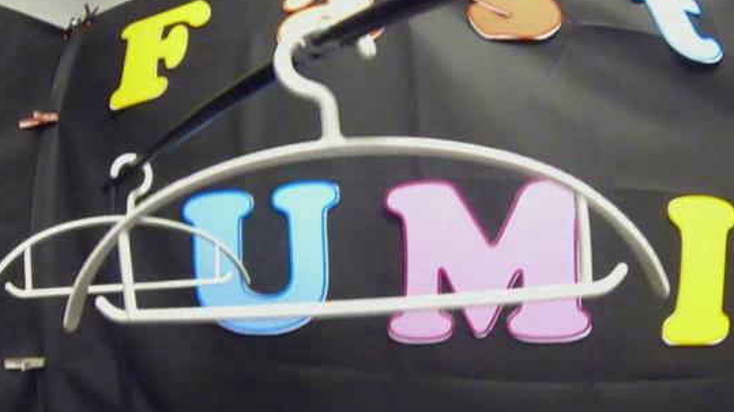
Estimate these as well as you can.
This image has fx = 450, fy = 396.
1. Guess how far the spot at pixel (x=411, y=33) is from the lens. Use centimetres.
79.1 centimetres.
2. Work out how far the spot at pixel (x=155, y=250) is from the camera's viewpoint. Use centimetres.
84.1 centimetres.
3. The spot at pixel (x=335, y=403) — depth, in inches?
28.2 inches.
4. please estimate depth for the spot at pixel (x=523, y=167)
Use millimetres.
218 millimetres.
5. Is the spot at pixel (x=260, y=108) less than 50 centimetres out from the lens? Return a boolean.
False
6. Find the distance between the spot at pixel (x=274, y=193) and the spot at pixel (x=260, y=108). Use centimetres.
20.0 centimetres.
